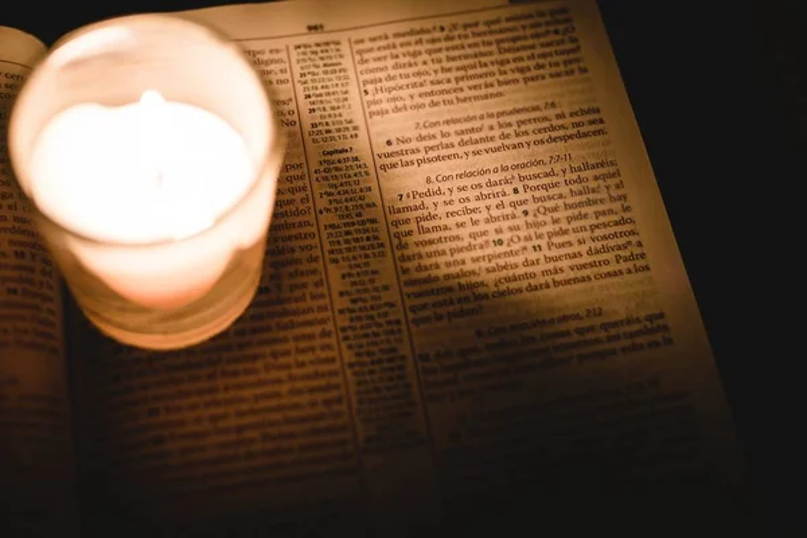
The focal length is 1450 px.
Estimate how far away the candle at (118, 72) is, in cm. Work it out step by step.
Endpoints: (145, 14), (147, 349)
Physical size ~ 6.8 cm
Size in pixels = sqrt((147 - 145)**2 + (349 - 14)**2) = 335 px
Depth = focal length * physical size / size in pixels = 1450 * 6.8 / 335 = 29.4 cm
